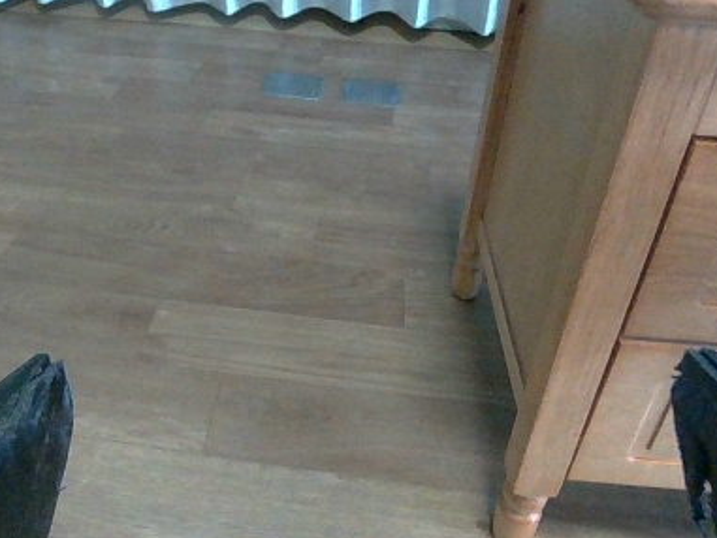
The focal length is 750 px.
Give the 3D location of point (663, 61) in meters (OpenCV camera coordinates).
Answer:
(0.164, -0.113, 0.414)

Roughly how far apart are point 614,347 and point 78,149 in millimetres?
1090

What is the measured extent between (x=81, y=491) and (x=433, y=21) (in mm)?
1631

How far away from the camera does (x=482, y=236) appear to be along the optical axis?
3.105ft

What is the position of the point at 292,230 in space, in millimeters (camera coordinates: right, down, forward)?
(-103, -61, 1161)

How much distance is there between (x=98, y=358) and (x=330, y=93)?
92.5 cm

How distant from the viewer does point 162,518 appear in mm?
714

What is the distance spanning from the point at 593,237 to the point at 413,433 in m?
0.399

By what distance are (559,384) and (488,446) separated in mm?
281

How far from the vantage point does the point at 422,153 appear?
4.615ft

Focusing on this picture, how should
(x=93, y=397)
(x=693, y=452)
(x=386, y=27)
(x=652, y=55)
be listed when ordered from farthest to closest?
1. (x=386, y=27)
2. (x=93, y=397)
3. (x=652, y=55)
4. (x=693, y=452)

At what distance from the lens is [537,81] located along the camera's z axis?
2.328 feet

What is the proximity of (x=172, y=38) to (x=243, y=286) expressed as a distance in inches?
43.16

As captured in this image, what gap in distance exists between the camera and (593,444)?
23.71 inches

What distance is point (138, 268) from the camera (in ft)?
3.438

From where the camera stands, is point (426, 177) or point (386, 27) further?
point (386, 27)

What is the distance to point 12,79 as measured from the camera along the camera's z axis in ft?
5.216

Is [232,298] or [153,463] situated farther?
[232,298]

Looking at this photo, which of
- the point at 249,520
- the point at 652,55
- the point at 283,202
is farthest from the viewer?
the point at 283,202

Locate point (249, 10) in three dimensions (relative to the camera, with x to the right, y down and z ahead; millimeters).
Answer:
(-305, -724, 2049)

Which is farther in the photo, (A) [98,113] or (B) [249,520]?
(A) [98,113]

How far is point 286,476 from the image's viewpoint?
768 millimetres

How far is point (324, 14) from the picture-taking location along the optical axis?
2.069 metres
